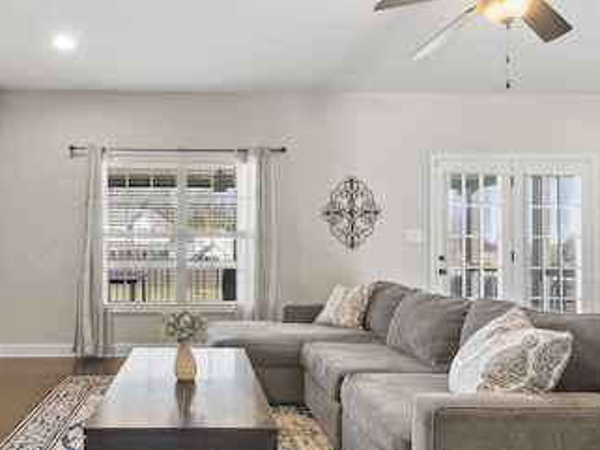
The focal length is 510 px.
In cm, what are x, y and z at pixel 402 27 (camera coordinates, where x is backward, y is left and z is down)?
(-391, -68, -142)

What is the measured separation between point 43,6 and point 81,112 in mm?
1894

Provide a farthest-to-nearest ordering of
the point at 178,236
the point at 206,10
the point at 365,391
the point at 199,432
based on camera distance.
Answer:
the point at 178,236, the point at 206,10, the point at 365,391, the point at 199,432

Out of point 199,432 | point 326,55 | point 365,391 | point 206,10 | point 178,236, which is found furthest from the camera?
point 178,236

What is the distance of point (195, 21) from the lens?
11.5ft

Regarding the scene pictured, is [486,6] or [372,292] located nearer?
[486,6]

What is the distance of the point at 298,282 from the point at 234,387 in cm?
295

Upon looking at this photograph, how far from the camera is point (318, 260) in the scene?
210 inches

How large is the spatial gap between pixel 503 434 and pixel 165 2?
296 cm

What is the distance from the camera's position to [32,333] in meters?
4.70

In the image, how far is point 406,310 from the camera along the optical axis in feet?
11.5

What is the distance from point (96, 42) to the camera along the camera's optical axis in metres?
3.71

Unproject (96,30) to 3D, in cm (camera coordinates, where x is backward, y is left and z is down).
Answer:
(-352, 149, -141)

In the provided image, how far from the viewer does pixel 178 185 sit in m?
5.10

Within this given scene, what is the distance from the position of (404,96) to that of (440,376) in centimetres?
357

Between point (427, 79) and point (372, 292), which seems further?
point (427, 79)

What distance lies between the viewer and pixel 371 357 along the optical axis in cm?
309

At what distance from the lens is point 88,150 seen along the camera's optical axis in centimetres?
480

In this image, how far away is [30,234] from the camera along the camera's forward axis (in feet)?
15.6

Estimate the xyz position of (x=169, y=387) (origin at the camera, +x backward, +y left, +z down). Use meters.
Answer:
(-2.28, 0.63, 0.77)

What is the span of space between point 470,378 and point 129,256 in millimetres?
3744

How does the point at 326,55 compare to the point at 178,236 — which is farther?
the point at 178,236

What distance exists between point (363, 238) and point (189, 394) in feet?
11.5
